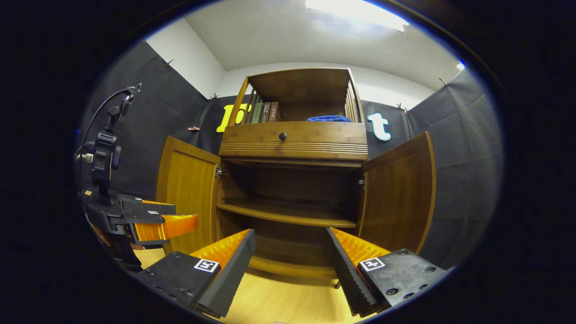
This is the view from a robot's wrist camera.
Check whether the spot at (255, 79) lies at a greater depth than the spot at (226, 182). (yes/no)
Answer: Yes.
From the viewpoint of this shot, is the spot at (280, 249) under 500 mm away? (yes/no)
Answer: No.
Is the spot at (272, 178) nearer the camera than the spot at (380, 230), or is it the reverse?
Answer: spot at (380, 230)
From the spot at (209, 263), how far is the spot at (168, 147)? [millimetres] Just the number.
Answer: 390
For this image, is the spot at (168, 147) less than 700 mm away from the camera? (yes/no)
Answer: Yes.
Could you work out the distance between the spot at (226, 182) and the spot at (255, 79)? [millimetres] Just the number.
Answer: 703
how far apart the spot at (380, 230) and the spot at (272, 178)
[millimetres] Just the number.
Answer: 692
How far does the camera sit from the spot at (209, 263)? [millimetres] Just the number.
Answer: 64
